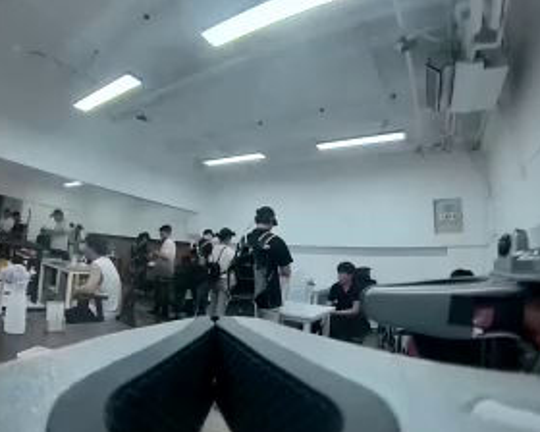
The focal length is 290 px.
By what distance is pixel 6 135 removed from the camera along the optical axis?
299.9cm

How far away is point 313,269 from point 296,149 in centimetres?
230.5

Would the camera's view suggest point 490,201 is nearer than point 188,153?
Yes

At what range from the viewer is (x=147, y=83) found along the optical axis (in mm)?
3761

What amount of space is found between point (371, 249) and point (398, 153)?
181.3cm

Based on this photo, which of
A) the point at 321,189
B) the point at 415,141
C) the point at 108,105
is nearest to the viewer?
the point at 108,105

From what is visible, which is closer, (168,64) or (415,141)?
(168,64)

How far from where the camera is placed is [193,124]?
15.832 feet

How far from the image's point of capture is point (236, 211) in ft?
20.48

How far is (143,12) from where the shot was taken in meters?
2.54

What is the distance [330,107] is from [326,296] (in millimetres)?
2754

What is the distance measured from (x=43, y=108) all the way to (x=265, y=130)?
373.2 cm

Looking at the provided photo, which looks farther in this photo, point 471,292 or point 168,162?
point 168,162

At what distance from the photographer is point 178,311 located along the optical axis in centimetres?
431.4

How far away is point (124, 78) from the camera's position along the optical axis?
243.3 centimetres

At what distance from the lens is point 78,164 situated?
4053 millimetres

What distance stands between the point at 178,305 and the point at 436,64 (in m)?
4.55

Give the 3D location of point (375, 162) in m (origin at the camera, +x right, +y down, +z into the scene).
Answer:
(1.970, -0.951, 5.331)

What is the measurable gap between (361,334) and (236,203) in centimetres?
370.4

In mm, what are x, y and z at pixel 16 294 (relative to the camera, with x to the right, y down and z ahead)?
(-1114, 393, 1010)

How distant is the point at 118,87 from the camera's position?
2576 millimetres

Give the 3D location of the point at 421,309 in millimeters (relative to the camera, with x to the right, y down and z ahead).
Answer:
(102, 63, 189)

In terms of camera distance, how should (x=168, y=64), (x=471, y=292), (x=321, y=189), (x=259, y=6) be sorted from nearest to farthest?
(x=471, y=292), (x=259, y=6), (x=168, y=64), (x=321, y=189)
